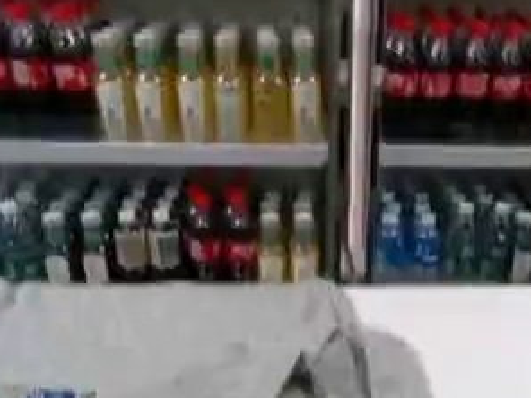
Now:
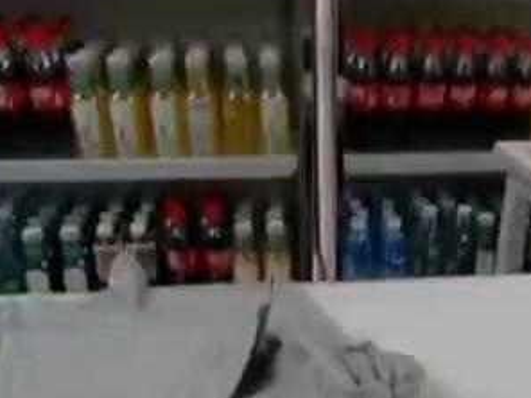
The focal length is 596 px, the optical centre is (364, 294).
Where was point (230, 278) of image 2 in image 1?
[254, 271]
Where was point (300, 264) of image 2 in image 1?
[327, 258]
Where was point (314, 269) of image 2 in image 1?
[342, 265]
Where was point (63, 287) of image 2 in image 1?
[83, 274]
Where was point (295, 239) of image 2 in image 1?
[322, 232]
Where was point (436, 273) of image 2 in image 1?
[473, 275]
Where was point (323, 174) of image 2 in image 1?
[355, 165]
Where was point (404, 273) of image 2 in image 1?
[437, 273]
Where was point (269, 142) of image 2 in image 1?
[300, 129]
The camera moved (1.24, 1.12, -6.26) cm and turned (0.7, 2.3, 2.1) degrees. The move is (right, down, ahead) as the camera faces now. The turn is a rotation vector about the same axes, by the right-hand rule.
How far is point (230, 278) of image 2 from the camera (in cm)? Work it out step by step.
In image 1: (254, 271)
Lens distortion: small
Corrected for the turn = (254, 271) rotated by (-0.7, -2.3, -2.1) degrees = (228, 283)
Disparity in y = 283 - 278 = 5 px, too small to triangulate
Depth by eye: about 133.0 cm
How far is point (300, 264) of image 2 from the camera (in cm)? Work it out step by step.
In image 1: (327, 258)
Lens distortion: small
Corrected for the turn = (327, 258) rotated by (-0.7, -2.3, -2.1) degrees = (302, 267)
Disparity in y = 267 - 264 = 3 px, too small to triangulate
Depth by eye: about 130.4 cm
